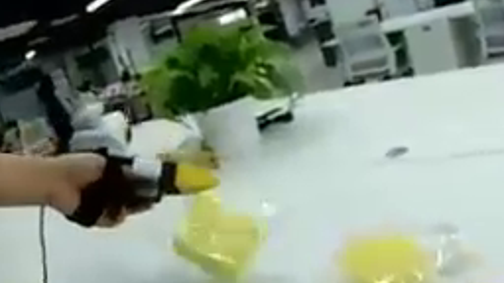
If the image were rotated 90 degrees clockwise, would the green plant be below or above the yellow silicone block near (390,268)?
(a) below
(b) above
b
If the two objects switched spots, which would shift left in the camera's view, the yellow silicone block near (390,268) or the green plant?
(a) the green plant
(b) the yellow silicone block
b
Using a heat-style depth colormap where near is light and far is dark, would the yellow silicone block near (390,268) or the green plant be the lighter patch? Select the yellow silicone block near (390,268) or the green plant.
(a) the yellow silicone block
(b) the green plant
a
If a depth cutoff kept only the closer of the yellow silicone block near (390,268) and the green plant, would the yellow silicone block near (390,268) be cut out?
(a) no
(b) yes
a
